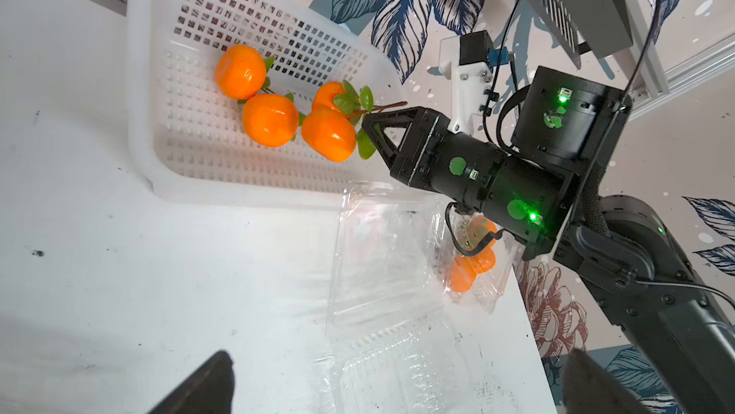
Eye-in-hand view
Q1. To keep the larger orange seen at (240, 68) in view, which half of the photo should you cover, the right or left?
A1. Right.

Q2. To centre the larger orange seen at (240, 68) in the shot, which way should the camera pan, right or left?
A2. Left.

